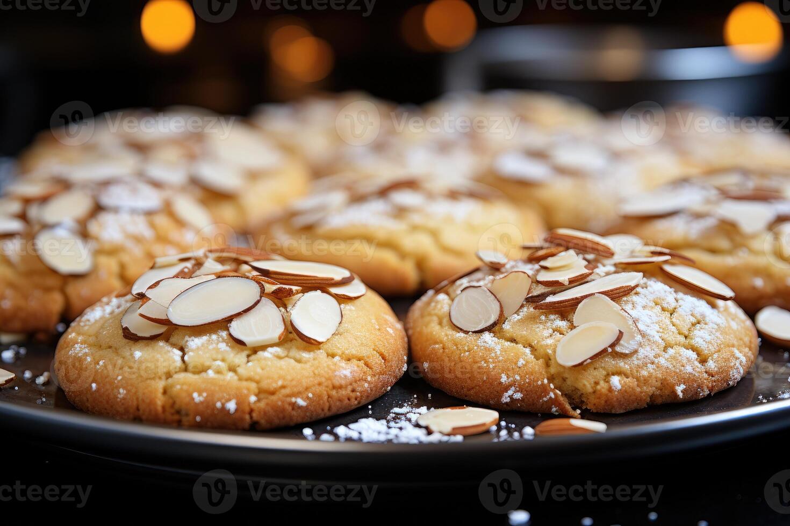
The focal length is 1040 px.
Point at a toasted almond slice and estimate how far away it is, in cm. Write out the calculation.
Pixel: (302, 273)
Edge pixels: (248, 263), (353, 277)
Apparent size = √((353 − 248)² + (277 − 263)²) = 106 px
Real size ≈ 2.1 cm
Distance = focal length × real size / apparent size = 1040 × 2.1 / 106 = 20.6 cm
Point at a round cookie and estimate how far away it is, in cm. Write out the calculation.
Pixel: (569, 329)
Edge pixels: (408, 331), (754, 334)
Apparent size = √((754 − 408)² + (334 − 331)²) = 346 px
Real size ≈ 6.6 cm
Distance = focal length × real size / apparent size = 1040 × 6.6 / 346 = 19.8 cm
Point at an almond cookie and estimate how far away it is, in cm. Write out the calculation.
Pixel: (232, 345)
Edge pixels: (57, 355), (405, 336)
Apparent size = √((405 − 57)² + (355 − 336)²) = 349 px
Real size ≈ 6.5 cm
Distance = focal length × real size / apparent size = 1040 × 6.5 / 349 = 19.4 cm
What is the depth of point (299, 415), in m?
0.187
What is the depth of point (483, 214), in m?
0.259
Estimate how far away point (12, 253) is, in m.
0.237
